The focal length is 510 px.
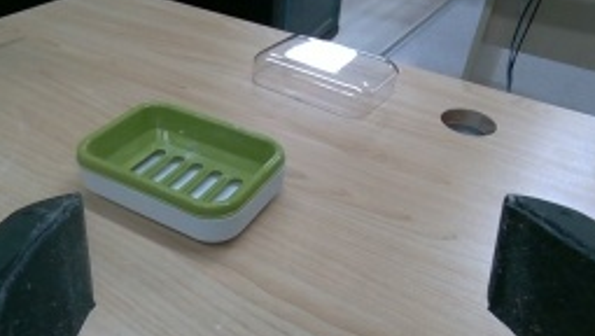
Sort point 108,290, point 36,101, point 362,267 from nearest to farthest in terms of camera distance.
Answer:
point 108,290 < point 362,267 < point 36,101

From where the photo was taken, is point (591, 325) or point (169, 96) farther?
point (169, 96)

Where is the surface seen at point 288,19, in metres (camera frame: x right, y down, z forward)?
(-0.040, -0.572, 2.017)

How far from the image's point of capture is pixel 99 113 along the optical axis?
44.9cm

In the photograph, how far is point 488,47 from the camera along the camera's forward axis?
4.950 feet

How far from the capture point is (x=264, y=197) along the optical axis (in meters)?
0.337

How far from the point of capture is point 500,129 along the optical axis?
0.474 meters

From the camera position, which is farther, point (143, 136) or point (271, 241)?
point (143, 136)

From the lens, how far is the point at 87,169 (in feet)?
1.094

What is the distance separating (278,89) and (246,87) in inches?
1.30

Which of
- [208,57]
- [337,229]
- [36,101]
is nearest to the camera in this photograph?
[337,229]

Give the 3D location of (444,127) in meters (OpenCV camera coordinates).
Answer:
(0.131, -0.036, 0.469)

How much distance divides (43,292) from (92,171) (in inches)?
10.92

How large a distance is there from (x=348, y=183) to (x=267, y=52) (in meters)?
0.192

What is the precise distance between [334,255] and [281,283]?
4.3cm

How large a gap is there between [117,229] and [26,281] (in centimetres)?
27.3

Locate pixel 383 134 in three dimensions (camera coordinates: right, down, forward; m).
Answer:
(0.074, -0.029, 0.452)

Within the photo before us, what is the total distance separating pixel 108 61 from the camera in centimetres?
53.6

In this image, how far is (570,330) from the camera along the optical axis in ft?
0.273

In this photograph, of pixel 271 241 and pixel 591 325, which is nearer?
pixel 591 325

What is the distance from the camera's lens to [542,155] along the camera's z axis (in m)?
0.442

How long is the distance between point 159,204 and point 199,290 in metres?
0.061

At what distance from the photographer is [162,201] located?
1.029 feet
